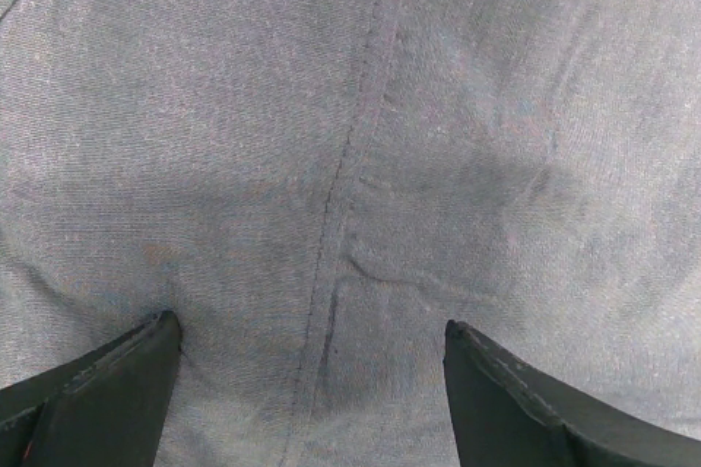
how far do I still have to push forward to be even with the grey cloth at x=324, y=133 3.4 centimeters
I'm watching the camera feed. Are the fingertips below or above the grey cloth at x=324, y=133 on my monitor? below
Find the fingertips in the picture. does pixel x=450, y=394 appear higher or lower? lower
